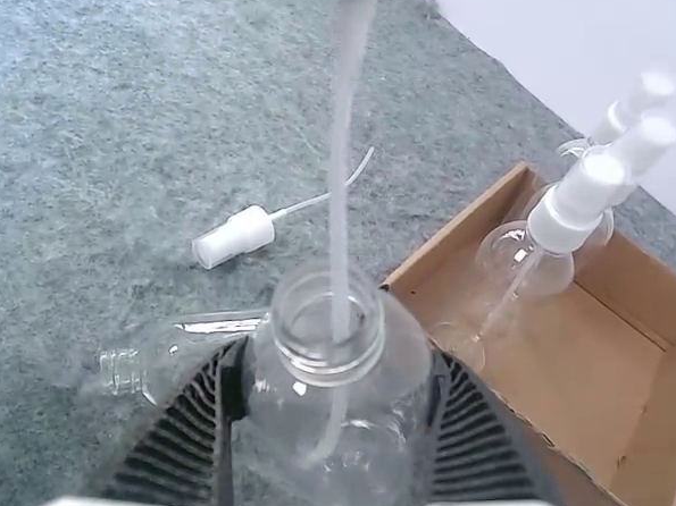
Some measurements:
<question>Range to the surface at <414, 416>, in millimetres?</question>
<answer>It's 112 mm away.</answer>
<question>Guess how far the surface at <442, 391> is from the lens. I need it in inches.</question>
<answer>About 4.2 in.</answer>
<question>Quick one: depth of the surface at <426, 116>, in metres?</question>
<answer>0.423 m.</answer>
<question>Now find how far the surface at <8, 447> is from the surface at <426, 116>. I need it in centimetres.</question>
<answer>It comes to 35.3 cm.</answer>
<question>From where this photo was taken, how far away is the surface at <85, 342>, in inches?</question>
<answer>9.7 in, roughly.</answer>
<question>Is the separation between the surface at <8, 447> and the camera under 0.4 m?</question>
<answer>Yes</answer>
